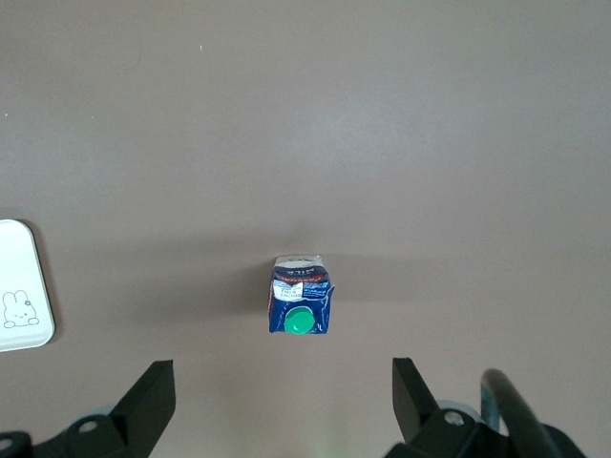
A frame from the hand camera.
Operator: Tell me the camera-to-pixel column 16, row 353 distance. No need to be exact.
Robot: 638 millimetres
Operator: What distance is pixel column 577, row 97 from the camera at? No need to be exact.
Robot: 580 millimetres
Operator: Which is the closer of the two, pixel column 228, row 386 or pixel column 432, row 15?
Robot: Pixel column 432, row 15
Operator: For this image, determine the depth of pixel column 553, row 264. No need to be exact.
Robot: 623 millimetres
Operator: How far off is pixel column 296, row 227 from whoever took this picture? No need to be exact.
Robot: 609 millimetres
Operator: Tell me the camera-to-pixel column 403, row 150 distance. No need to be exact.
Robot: 591 millimetres
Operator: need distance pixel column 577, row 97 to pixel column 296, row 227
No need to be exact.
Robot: 492 millimetres
